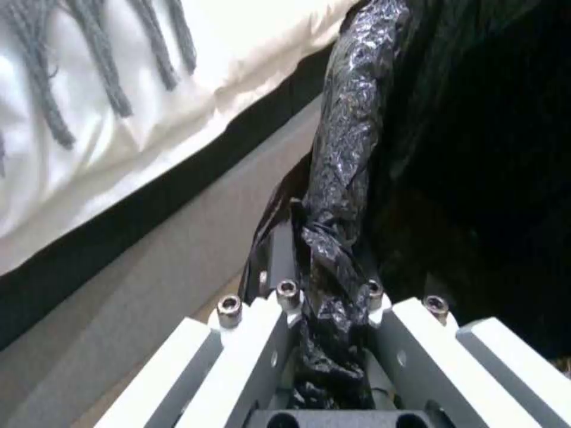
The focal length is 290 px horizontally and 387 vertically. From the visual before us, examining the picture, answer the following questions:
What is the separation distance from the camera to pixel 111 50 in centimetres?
27.8

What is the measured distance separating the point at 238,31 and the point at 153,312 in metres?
0.36

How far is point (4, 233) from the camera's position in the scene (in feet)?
0.85

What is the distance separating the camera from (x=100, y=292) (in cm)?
41.5

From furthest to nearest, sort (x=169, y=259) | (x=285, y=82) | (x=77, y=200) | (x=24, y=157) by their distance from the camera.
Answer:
(x=285, y=82), (x=169, y=259), (x=77, y=200), (x=24, y=157)

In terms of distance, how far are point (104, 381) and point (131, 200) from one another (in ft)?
0.78

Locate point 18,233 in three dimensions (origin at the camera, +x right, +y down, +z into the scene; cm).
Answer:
(-25.4, 1.2, 27.2)

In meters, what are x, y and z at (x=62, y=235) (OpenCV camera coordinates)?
(-0.249, 0.016, 0.319)

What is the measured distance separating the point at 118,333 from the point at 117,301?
1.75 inches

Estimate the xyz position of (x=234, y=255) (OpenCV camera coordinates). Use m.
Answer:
(-0.112, 0.062, 0.611)

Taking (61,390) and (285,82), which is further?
(285,82)

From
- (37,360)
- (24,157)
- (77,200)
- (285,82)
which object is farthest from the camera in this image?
(285,82)

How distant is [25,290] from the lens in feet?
1.01

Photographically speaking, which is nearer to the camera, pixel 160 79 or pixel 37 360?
pixel 160 79

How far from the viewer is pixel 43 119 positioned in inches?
9.84

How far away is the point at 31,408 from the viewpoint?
39.0 cm

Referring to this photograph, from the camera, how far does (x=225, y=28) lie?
1.275 feet

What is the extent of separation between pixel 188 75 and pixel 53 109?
135 millimetres

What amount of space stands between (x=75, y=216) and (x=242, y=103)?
272 millimetres

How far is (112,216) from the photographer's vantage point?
368 millimetres

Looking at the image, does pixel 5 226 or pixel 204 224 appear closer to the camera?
pixel 5 226

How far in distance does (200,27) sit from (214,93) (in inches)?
2.49

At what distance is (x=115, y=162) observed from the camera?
0.32 meters
